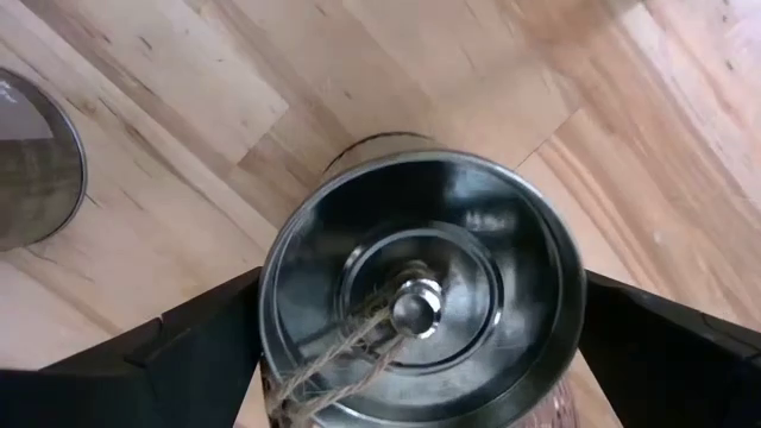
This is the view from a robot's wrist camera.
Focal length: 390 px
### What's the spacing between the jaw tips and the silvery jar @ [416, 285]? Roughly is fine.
1 in

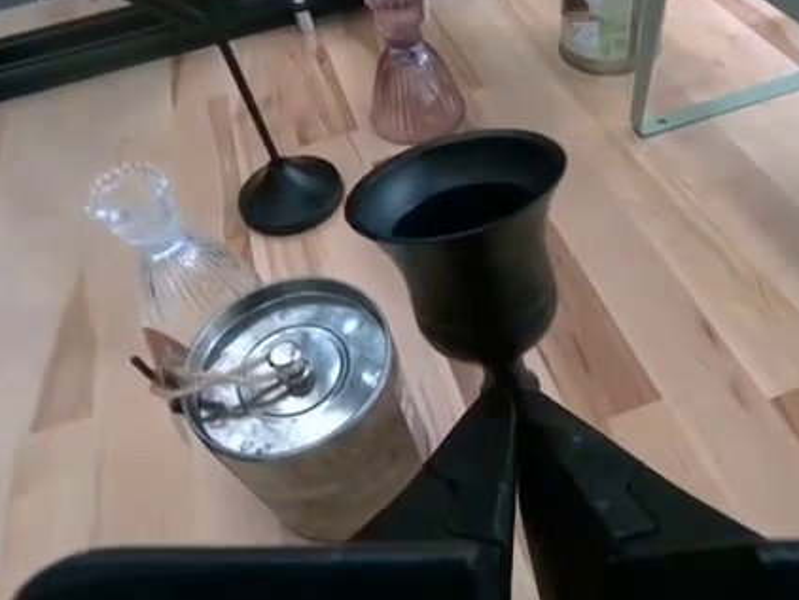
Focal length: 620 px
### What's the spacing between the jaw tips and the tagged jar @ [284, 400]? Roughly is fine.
5 in

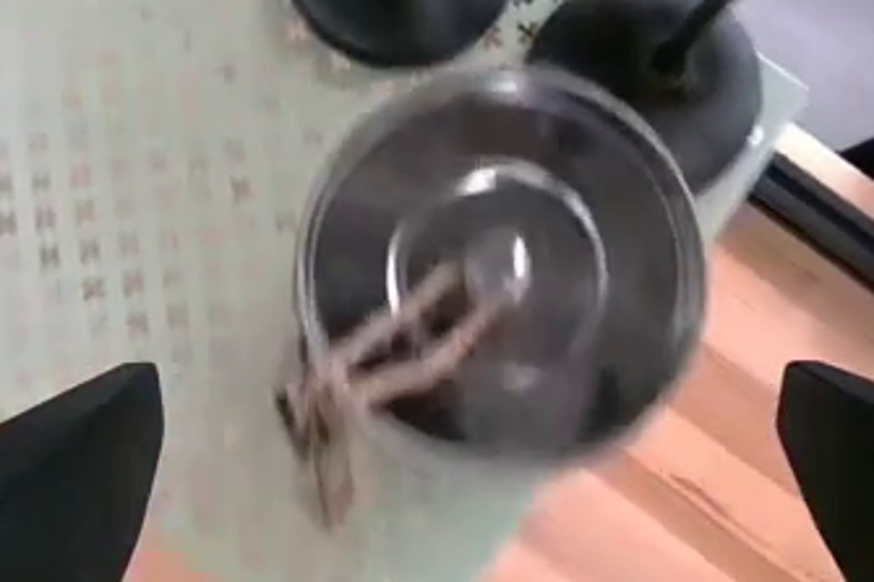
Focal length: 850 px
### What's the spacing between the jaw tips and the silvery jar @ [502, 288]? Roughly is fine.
2 in

